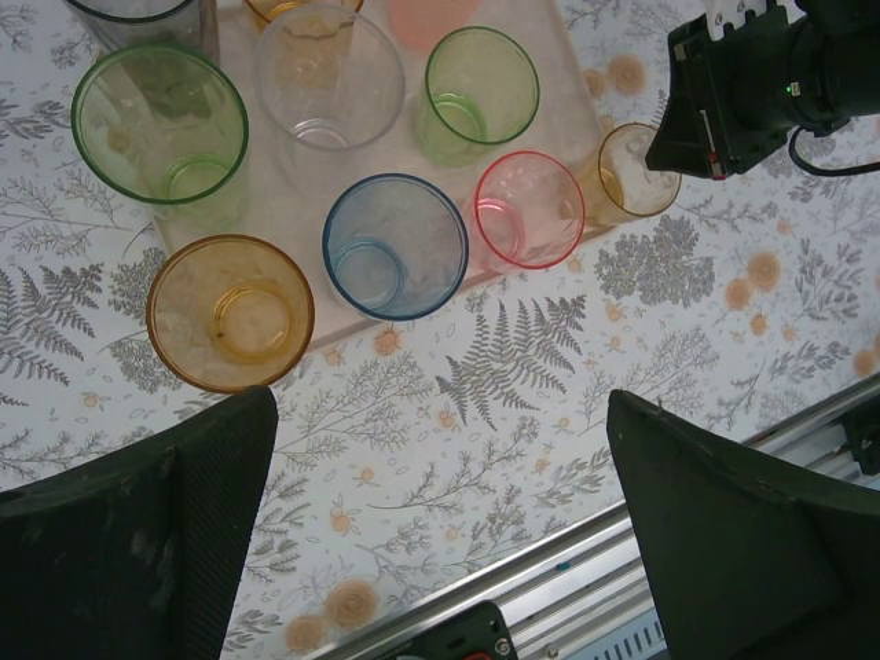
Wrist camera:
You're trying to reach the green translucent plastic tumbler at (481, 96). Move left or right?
right
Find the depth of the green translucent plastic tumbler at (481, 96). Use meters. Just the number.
0.447
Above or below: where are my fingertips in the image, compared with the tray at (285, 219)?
Below.
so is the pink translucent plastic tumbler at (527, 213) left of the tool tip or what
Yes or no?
No.
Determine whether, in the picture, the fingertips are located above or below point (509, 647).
Above.
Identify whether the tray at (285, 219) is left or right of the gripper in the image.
left
